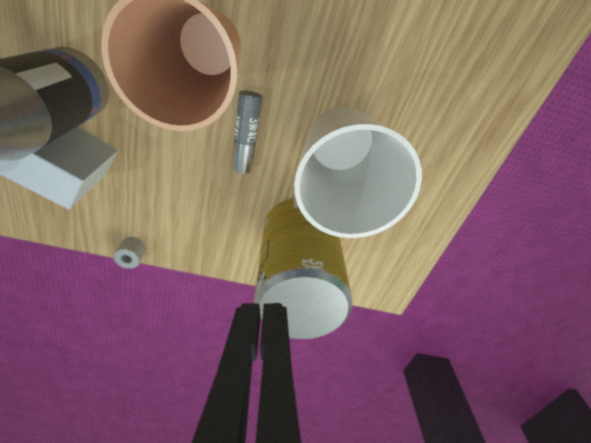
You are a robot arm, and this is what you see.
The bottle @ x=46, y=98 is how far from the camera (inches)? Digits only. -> 7.9
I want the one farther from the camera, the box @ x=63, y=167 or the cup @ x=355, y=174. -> cup
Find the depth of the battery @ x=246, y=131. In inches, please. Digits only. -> 10.6
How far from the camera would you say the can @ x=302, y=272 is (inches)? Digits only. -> 9.2
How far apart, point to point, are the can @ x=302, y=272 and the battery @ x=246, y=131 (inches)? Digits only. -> 4.8
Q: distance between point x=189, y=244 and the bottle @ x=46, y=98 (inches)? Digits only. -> 7.3
